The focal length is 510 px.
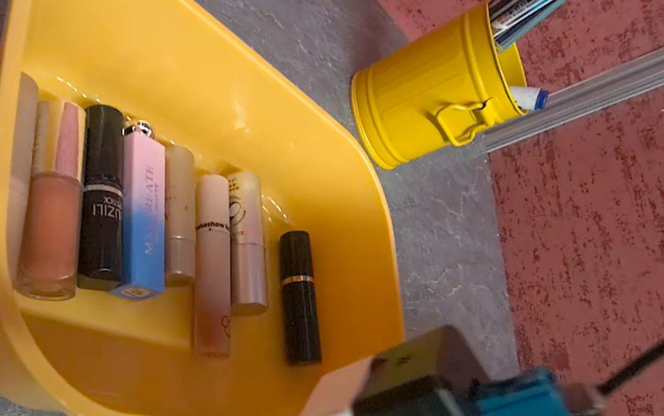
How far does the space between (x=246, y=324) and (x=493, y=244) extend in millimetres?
568

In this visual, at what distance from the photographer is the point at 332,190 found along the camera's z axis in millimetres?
343

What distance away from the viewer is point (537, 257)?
87.1cm

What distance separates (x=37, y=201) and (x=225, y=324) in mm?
108

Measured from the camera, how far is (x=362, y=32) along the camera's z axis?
0.579m

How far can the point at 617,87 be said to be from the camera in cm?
88.6

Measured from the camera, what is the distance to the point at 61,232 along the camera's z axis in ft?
0.588

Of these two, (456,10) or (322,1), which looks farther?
(456,10)

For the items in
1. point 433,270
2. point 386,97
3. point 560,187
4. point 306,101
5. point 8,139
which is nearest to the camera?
point 8,139

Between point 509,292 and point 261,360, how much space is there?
0.652 metres

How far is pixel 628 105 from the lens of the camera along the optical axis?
2.918ft

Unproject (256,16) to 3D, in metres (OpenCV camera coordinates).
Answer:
(-0.060, -0.131, 0.408)

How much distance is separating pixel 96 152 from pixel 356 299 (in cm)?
18.4

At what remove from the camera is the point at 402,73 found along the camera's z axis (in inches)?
19.31

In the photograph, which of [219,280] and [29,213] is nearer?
[29,213]

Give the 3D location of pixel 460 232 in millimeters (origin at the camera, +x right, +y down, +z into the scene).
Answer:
(144, 34, 691)

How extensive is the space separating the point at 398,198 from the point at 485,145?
38.6 centimetres

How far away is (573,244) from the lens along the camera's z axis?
0.855 meters

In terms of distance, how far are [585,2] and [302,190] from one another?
56.2 cm

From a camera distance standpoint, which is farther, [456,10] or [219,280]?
[456,10]

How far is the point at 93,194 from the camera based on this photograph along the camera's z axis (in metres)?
0.200

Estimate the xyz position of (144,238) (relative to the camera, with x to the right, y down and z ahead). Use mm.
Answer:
(-81, 11, 214)

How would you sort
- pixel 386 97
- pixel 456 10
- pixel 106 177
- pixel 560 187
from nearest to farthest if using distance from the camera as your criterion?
1. pixel 106 177
2. pixel 386 97
3. pixel 456 10
4. pixel 560 187
